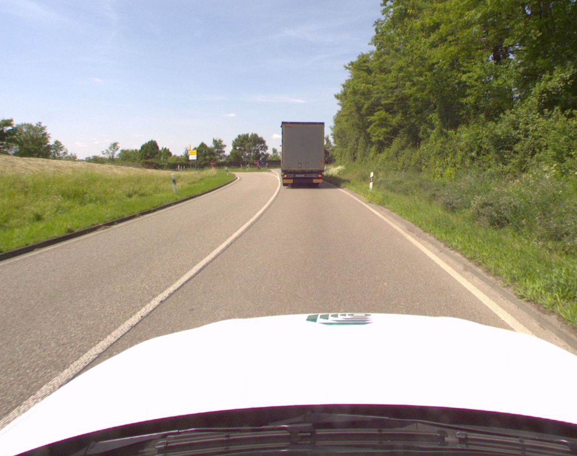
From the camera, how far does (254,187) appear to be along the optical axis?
25.7m

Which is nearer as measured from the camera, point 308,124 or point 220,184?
point 308,124

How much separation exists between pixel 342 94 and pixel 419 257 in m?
40.8

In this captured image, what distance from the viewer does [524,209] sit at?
23.5 ft

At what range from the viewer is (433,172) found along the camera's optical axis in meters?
16.4

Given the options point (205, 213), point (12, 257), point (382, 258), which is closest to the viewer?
point (382, 258)

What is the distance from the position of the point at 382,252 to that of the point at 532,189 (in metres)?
3.45

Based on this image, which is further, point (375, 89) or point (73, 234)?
point (375, 89)

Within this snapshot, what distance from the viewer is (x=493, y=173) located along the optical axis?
33.9ft

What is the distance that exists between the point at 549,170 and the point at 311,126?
16282 mm

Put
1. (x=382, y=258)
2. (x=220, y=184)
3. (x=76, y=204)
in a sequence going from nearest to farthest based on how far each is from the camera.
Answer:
(x=382, y=258), (x=76, y=204), (x=220, y=184)

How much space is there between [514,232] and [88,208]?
12102 millimetres

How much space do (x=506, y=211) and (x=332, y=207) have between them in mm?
6960

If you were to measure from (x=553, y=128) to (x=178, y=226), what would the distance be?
979 cm

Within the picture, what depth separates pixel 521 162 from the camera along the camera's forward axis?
33.9ft

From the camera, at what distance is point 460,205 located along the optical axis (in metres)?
10.1

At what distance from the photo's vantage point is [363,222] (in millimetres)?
10146

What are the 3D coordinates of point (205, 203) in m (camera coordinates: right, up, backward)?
(-3.19, 1.02, -16.40)

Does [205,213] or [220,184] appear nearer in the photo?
[205,213]

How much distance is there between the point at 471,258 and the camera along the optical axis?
562cm

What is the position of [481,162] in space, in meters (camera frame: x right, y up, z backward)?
(6.77, 2.20, -13.00)

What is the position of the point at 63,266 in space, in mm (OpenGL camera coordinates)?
(-3432, -538, -6800)

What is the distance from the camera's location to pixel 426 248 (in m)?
6.96
